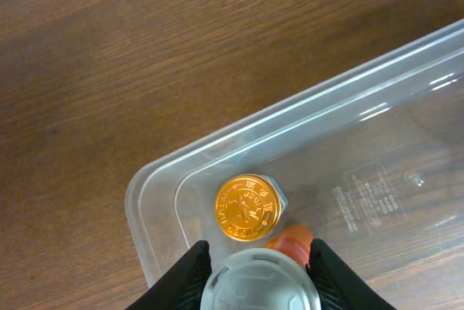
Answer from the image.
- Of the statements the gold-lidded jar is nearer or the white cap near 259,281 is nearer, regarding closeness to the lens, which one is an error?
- the gold-lidded jar is nearer
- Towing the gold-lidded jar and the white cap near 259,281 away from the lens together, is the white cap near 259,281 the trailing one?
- yes
